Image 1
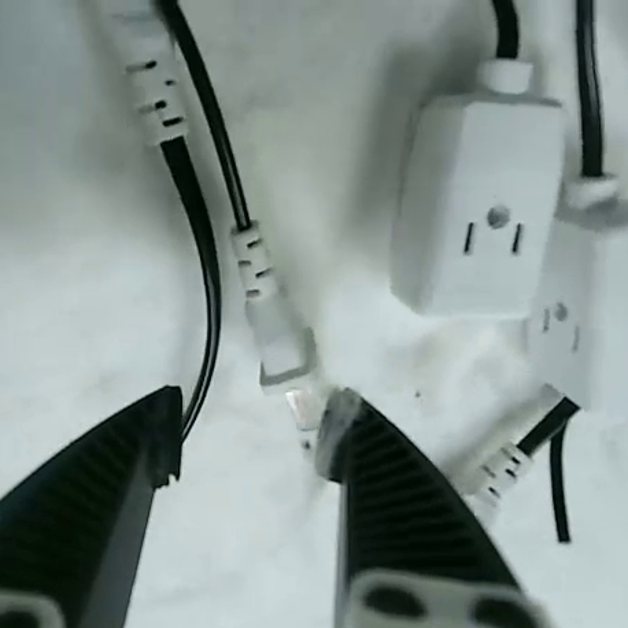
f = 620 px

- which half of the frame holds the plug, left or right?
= right
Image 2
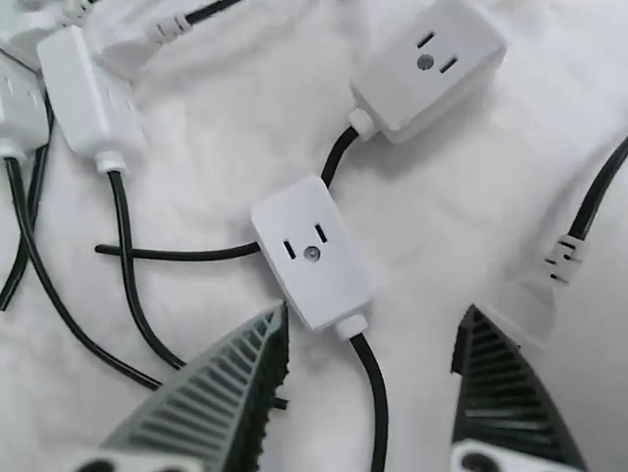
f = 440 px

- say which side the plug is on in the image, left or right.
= right
